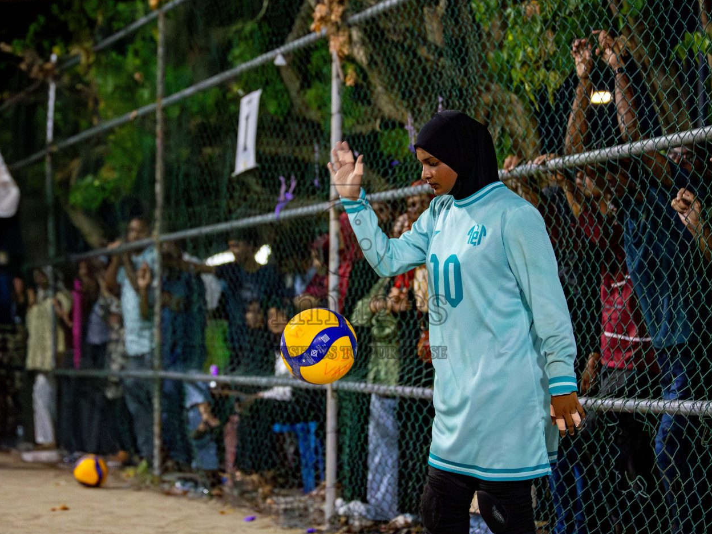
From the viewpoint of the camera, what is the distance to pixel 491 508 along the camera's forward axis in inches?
242

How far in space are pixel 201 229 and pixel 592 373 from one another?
6.51m

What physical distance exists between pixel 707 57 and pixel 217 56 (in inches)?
325

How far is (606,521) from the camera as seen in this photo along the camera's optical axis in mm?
9744

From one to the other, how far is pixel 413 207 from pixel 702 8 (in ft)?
11.3

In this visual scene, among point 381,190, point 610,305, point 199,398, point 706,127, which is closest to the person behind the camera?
point 706,127

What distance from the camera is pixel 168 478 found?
16.3 metres

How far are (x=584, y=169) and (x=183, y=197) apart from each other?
804 centimetres

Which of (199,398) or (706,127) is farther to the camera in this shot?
(199,398)

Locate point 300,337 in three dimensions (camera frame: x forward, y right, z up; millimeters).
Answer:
(8367, -255, -323)

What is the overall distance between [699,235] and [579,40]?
1.37m

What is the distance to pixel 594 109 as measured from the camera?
9453 millimetres

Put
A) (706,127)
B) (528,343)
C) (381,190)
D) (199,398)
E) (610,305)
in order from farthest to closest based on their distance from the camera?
(199,398) > (381,190) > (610,305) > (706,127) > (528,343)

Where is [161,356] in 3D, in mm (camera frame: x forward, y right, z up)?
(16798, -1787, -821)

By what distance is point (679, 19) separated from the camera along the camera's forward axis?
851 cm

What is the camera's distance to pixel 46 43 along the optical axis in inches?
885

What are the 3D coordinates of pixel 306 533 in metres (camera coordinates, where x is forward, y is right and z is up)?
(12.25, -0.33, -1.79)

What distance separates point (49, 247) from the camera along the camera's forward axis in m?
22.6

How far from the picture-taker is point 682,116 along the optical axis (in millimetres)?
9179

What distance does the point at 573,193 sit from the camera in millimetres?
9608

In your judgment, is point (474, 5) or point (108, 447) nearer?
point (474, 5)

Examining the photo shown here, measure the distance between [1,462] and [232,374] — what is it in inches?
268

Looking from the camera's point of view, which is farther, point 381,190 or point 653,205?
point 381,190
